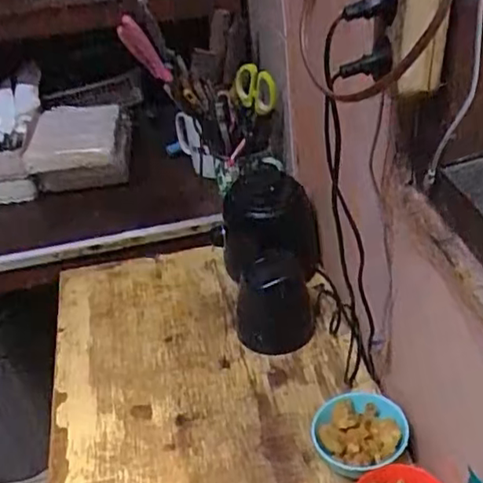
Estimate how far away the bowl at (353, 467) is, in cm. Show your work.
Opposite edges: (310, 434), (409, 434)
True span ≈ 12.1 cm
Apparent span = 409 - 310 = 99 px
Focal length ≈ 620 px
Distance = focal length · true span / apparent span = 620 · 12.1 / 99 = 75.8 cm
